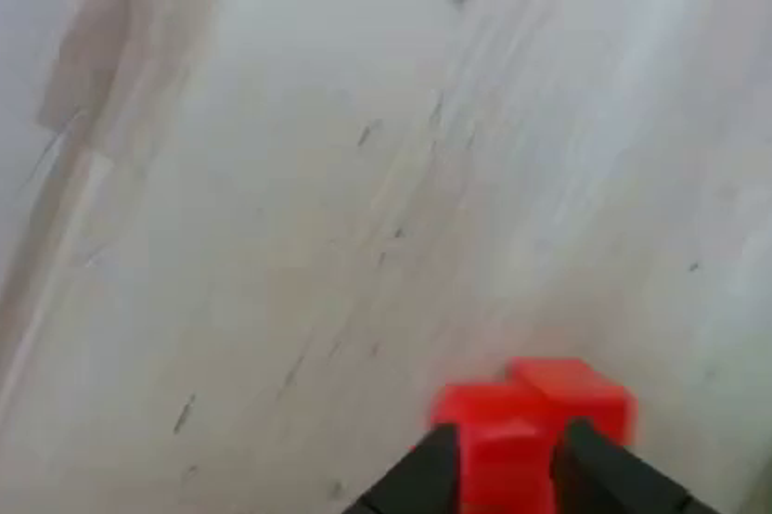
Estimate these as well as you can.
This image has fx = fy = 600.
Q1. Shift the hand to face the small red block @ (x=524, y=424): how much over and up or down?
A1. Right: 4 millimeters, up: 1 millimeter.

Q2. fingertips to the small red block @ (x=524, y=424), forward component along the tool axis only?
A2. Roughly 6 millimeters.

